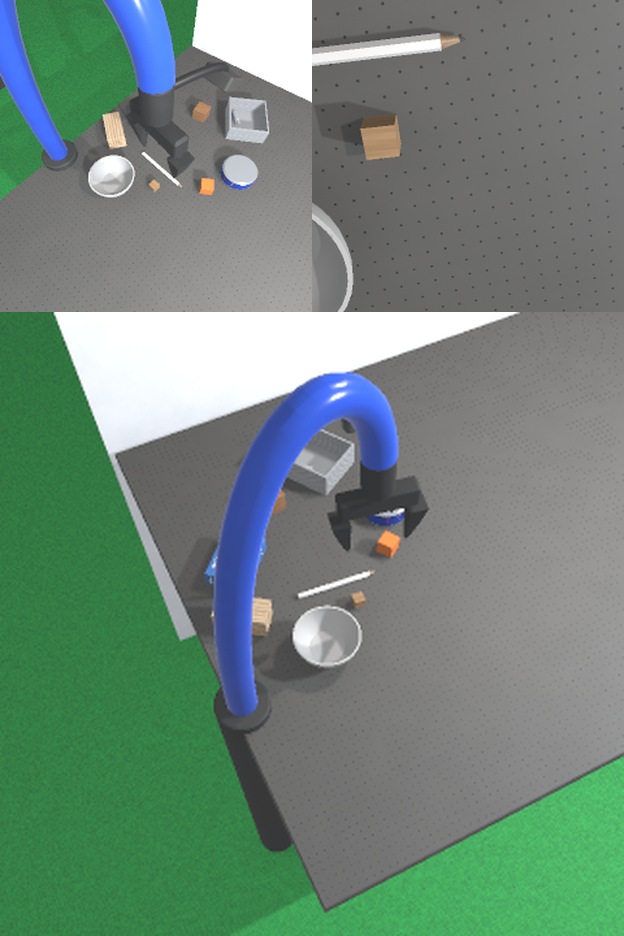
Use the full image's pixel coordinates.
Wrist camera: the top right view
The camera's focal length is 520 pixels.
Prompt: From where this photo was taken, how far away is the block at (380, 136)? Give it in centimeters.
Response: It's about 28.5 centimeters away.

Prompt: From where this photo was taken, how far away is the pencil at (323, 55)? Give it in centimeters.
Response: It's about 27.6 centimeters away.

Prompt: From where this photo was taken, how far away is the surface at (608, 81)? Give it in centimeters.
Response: It's about 30.2 centimeters away.

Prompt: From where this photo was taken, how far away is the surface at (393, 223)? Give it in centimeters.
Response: It's about 33.0 centimeters away.

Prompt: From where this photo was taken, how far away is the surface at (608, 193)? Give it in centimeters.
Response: It's about 33.2 centimeters away.

